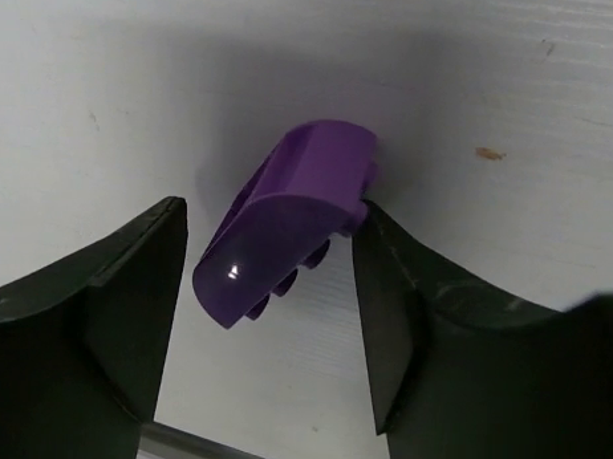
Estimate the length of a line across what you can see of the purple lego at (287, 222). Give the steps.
Actual size ~ 6.7 cm
Opposite edges: (211, 316), (364, 129)
Size in the image = sqrt((364 - 211)**2 + (316 - 129)**2) = 242 px
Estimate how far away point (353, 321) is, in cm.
18.0
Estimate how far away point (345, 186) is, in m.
0.118
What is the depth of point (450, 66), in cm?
11.9
